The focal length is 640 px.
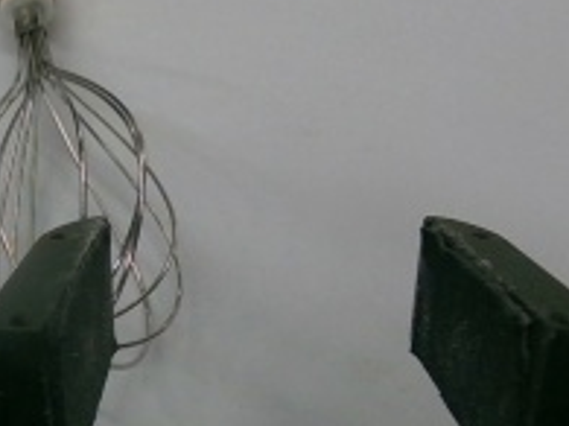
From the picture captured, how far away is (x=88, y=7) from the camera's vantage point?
0.25 meters

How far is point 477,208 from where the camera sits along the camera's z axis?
0.576ft

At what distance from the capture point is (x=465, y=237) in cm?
9.5

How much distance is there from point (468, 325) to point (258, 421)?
0.07 metres

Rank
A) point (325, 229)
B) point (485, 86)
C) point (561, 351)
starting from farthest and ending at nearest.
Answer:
1. point (485, 86)
2. point (325, 229)
3. point (561, 351)

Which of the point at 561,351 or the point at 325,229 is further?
the point at 325,229

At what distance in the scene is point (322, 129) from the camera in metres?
0.20

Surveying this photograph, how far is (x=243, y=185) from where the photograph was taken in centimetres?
18.4

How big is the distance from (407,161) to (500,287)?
4.24 inches

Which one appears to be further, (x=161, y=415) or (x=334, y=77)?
(x=334, y=77)

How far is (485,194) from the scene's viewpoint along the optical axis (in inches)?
7.01

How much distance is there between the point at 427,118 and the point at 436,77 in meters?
0.02

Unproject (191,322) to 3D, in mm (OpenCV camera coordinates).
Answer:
(-23, 27, 156)

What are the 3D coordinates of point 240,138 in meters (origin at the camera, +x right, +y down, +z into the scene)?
(-0.014, -0.023, 0.196)

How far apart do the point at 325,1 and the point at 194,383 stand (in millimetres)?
152

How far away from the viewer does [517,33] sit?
0.22 meters

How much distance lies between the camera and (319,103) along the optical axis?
0.669 ft

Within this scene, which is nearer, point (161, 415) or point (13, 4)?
point (161, 415)

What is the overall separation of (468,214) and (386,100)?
0.05 meters

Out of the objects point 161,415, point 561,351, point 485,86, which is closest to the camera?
point 561,351

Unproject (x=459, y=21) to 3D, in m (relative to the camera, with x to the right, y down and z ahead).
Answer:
(0.059, -0.065, 0.225)

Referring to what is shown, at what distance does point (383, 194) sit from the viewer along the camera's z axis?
18.0 centimetres

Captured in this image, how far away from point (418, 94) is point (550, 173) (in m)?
0.05
